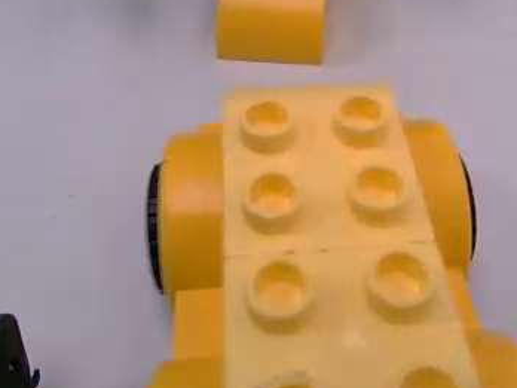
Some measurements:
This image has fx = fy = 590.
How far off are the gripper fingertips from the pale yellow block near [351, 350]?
22 millimetres
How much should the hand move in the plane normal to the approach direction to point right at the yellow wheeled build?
0 millimetres to the left / 22 millimetres up
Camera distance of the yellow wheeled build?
88 millimetres
